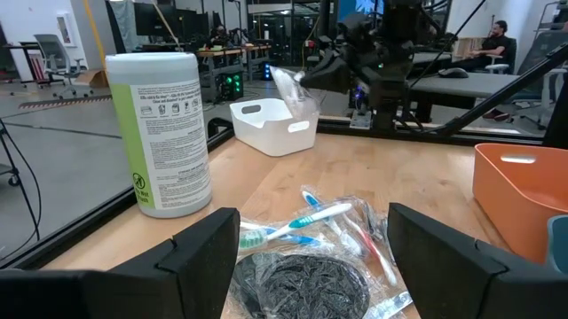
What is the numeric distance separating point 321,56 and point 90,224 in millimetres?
455

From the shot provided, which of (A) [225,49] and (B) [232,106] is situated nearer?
(B) [232,106]

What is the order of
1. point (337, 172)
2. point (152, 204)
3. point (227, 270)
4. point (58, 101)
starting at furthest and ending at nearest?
point (58, 101), point (337, 172), point (152, 204), point (227, 270)

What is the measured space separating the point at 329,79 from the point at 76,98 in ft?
18.395

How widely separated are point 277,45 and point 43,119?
3.661m

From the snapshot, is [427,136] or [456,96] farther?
[456,96]

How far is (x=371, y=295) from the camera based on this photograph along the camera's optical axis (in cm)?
27.3

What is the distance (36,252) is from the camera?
31.3 cm

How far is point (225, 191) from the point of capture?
473mm

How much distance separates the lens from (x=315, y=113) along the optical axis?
22.37 inches

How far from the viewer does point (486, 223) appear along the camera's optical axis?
0.384 metres

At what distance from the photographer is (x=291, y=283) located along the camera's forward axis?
0.261 metres

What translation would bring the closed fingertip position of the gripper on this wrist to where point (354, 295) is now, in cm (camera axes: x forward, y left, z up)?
(14.1, -5.0, -9.8)

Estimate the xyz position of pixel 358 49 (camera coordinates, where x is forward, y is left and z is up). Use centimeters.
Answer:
(46.1, -11.5, 18.2)

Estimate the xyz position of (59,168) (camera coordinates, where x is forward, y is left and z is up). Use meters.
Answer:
(2.527, 2.010, -0.057)

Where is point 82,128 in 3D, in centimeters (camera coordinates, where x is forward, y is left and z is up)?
(356.2, 255.3, 41.9)

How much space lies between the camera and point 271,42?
4.938 meters

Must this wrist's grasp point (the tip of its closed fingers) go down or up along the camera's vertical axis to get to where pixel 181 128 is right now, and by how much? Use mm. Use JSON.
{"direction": "up", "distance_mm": 62}

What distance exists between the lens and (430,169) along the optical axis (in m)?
0.545

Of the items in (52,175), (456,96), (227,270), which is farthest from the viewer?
(52,175)

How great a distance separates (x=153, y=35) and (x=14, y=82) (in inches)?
112.83

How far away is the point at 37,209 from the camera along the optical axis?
1.938 m

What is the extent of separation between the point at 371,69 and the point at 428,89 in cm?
70.8

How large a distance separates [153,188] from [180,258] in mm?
348

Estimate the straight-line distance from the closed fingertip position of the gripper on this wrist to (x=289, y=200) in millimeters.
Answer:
337

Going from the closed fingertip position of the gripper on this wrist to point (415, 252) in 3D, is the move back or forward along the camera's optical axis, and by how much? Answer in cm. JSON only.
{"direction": "back", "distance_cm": 2.3}

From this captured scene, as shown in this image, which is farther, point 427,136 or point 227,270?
point 427,136
